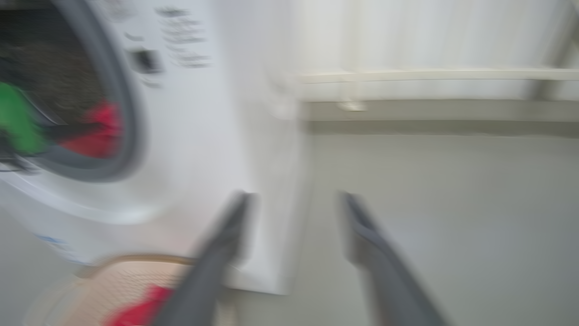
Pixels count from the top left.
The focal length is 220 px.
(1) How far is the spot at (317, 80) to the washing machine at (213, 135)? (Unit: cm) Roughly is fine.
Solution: Roughly 100 centimeters in a straight line.
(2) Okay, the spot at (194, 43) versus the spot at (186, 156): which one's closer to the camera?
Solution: The spot at (194, 43).
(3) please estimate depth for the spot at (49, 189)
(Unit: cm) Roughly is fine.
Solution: Its depth is about 41 centimeters.
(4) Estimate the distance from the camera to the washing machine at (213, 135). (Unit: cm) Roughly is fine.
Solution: Depth: 25 centimeters.
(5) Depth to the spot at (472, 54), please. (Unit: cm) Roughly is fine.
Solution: It's 98 centimeters away.
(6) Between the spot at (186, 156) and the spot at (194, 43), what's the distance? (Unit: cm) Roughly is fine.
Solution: About 13 centimeters, straight-line.
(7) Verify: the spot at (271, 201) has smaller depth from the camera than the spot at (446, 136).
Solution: yes
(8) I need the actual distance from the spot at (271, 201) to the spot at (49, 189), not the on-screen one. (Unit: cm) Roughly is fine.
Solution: Roughly 44 centimeters.
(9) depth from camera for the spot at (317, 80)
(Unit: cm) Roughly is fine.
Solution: 111 centimeters from the camera.
